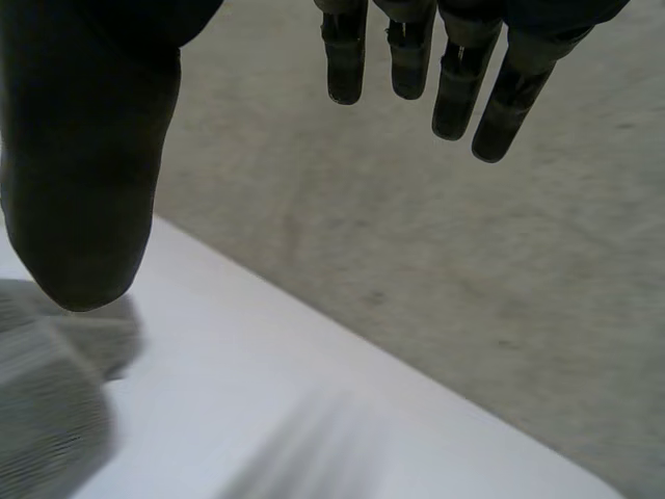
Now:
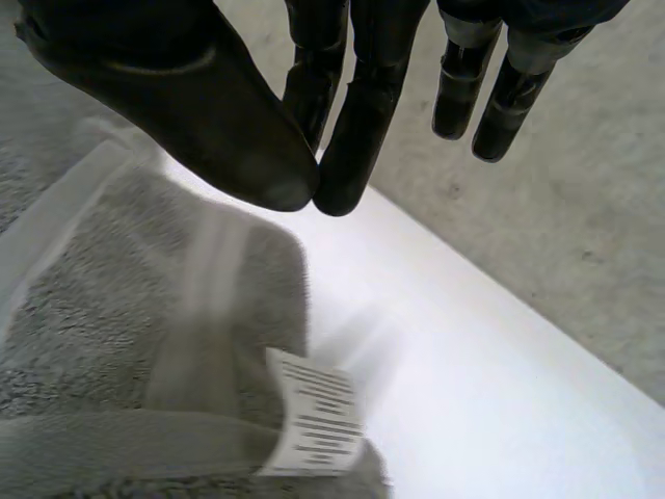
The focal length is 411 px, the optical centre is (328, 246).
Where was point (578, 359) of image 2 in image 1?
[515, 447]
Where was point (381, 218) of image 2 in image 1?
[311, 336]
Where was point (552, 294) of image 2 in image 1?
[481, 384]
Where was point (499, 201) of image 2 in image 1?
[418, 302]
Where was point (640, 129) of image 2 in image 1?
[522, 230]
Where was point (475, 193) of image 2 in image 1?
[396, 297]
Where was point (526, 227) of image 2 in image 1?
[446, 323]
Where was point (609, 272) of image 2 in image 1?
[526, 358]
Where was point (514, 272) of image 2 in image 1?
[444, 367]
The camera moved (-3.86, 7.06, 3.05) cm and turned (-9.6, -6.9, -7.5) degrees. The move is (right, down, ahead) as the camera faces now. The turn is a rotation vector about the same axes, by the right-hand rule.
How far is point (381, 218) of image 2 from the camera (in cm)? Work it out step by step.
Match in image 1: (311, 336)
Lens distortion: small
Corrected for the turn = (311, 336) rotated by (9.6, 6.9, 7.5) degrees = (353, 266)
Parallax in y = 266 - 218 = 48 px
Pixels from centre = 266 - 246 = 20 px
Depth = (focal length * move down - pixels from centre * move ahead) / parallax = (411 * 7.06 - 20 * 3.05) / 48 = (2901.66 - 61) / 48 = 2840.66 / 48 = 59.2 cm
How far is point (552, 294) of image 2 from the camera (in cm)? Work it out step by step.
Match in image 1: (481, 384)
Lens distortion: small
Corrected for the turn = (481, 384) rotated by (9.6, 6.9, 7.5) degrees = (516, 338)
Parallax in y = 338 - 294 = 44 px
Pixels from centre = 338 - 246 = 92 px
Depth = (focal length * move down - pixels from centre * move ahead) / parallax = (411 * 7.06 - 92 * 3.05) / 44 = (2901.66 - 280.6) / 44 = 2621.06 / 44 = 59.6 cm
